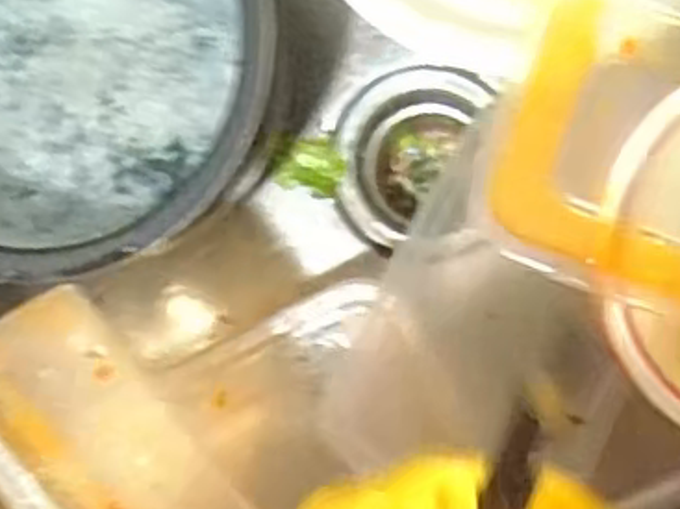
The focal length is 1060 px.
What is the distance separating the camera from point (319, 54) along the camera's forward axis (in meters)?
0.636

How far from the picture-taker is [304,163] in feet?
2.112

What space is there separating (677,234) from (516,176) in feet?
0.272

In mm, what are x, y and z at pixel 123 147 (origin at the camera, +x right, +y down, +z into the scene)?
(-114, -58, 635)

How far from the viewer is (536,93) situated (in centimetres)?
50.1

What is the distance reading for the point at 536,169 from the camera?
0.500m

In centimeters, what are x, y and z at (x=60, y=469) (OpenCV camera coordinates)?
(-10.9, 8.9, 45.6)

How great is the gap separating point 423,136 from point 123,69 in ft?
0.588

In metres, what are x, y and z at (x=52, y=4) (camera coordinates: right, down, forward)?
(-0.150, -0.136, 0.640)

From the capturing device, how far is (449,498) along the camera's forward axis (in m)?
0.331

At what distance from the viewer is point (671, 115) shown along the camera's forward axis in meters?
0.484

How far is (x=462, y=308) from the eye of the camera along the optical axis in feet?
1.896

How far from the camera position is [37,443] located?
0.458 meters

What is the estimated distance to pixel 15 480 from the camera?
1.451ft
